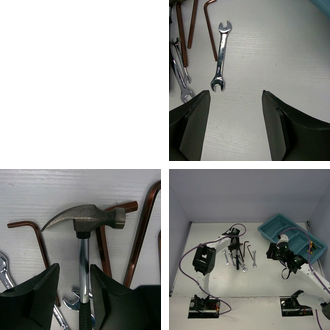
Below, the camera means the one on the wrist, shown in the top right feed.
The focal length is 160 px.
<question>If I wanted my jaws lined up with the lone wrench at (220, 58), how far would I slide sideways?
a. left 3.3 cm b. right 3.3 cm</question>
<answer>a. left 3.3 cm</answer>
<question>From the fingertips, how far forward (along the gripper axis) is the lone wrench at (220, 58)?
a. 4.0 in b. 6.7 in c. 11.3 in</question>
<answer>b. 6.7 in</answer>
